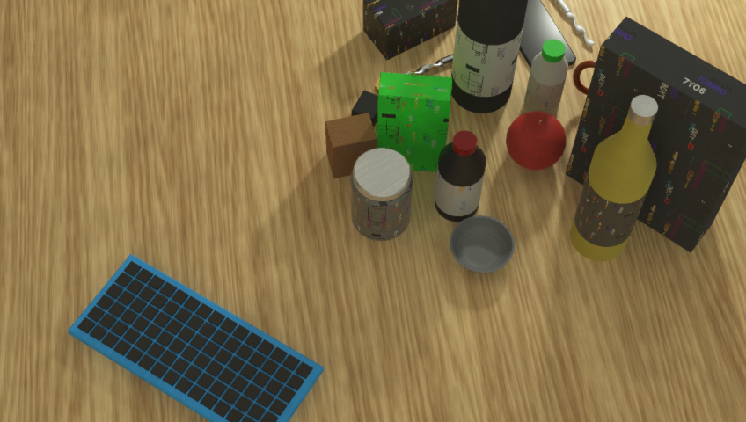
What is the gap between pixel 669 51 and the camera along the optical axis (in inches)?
54.88

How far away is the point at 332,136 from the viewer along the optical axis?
1.579 metres

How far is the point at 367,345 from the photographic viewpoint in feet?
4.968

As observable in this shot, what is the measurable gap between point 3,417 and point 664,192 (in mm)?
871

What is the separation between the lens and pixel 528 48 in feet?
5.721

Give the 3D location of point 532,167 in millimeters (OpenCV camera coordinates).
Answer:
(215, -59, 1613)

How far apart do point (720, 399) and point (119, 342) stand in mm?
751

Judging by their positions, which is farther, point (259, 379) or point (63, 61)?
point (63, 61)

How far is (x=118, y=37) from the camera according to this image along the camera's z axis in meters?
1.759

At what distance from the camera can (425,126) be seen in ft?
5.088

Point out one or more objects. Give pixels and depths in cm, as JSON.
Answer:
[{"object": "bowl", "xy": [482, 243], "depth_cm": 158.5}]

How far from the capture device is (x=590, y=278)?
1565mm

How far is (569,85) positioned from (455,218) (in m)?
0.285

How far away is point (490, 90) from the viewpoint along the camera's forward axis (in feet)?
5.412

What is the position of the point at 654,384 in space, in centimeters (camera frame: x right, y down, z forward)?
(35.2, 21.7, 149.1)

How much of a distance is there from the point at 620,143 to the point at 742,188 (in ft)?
1.089

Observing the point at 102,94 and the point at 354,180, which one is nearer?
the point at 354,180

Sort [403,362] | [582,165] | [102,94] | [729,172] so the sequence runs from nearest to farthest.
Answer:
[729,172]
[403,362]
[582,165]
[102,94]
